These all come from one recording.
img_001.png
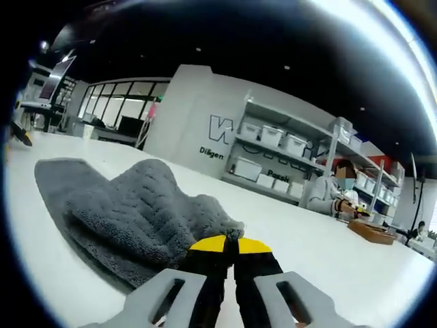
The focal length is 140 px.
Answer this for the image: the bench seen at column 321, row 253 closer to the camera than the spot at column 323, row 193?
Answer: yes
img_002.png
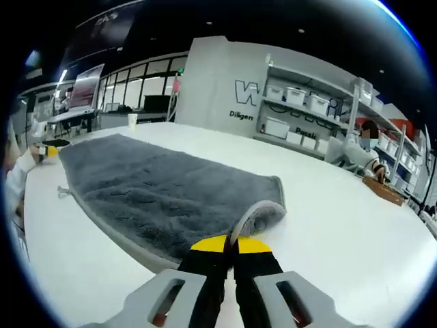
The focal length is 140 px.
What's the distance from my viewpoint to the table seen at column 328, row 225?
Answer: 0.23 m
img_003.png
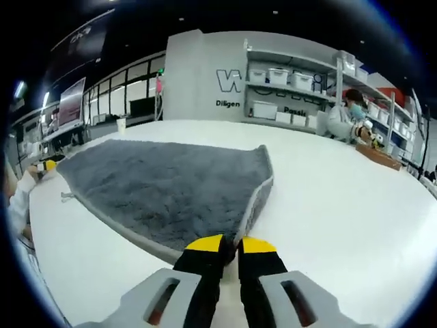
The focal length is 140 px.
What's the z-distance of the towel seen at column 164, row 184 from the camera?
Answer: 0.21 m
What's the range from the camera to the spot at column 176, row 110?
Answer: 2.63 m
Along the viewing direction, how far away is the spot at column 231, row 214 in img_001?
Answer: 0.37 m
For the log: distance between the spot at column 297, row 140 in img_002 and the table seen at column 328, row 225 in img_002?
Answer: 2.11 m
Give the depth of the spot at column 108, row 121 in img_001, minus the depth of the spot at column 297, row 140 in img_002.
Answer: 1.35 m
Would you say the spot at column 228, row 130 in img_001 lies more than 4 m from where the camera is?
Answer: no
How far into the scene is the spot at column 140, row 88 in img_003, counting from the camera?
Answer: 3.19 m
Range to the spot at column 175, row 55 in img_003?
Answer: 2.11 m
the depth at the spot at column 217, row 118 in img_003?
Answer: 2.73 m
